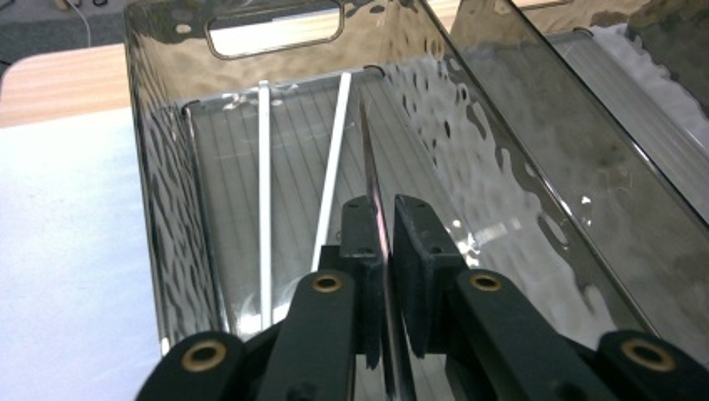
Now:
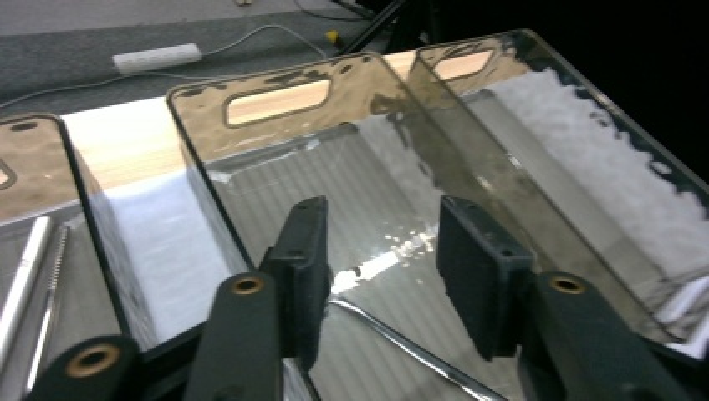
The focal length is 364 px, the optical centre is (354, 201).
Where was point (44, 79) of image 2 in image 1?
hidden
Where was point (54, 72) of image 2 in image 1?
hidden
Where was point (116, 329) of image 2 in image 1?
[408, 166]
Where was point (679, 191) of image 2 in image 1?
out of view
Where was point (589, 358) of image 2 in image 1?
on the gripper
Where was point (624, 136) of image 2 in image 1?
out of view
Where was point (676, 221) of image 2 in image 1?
out of view
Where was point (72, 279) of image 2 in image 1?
[368, 125]
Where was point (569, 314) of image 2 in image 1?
on the gripper
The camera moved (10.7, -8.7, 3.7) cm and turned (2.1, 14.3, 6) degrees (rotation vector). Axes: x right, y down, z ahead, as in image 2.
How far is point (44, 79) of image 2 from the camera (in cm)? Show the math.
In image 1: hidden, so can't triangulate
Estimated depth ~ 107.7 cm
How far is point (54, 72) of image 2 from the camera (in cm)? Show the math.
In image 1: hidden, so can't triangulate
Estimated depth ~ 109.6 cm
